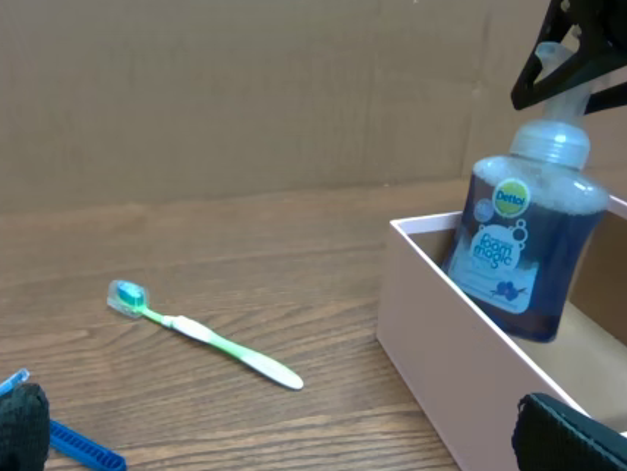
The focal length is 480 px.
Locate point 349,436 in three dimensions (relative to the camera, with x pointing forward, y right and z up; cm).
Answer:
(29.5, 2.2, -12.5)

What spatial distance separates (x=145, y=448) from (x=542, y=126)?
0.980 ft

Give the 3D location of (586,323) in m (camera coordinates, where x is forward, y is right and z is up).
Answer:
(0.403, 0.225, -0.073)

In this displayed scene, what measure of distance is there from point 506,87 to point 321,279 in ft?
1.269

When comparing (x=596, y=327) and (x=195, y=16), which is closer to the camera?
(x=596, y=327)

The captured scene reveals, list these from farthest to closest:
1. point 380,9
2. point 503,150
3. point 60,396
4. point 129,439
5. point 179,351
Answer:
point 503,150
point 380,9
point 179,351
point 60,396
point 129,439

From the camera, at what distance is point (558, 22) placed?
0.275 m

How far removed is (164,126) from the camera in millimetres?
555

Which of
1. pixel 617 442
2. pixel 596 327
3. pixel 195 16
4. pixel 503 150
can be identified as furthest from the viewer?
pixel 503 150

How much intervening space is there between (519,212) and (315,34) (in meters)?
0.373

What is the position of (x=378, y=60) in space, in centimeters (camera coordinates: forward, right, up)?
(58.0, 7.8, 21.0)

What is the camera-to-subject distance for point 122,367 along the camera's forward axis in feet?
1.112

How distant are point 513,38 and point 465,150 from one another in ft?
0.483

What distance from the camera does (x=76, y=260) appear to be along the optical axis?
1.531ft

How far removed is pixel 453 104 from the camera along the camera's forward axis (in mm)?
630

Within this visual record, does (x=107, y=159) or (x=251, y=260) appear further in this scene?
(x=107, y=159)

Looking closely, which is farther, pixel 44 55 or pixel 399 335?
pixel 44 55

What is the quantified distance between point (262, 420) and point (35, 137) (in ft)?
1.407

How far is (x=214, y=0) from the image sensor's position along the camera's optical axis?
19.92 inches

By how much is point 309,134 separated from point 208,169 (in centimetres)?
13.4

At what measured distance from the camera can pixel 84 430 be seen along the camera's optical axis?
28.9 centimetres

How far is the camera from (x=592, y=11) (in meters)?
0.244

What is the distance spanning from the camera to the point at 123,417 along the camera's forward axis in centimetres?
29.9
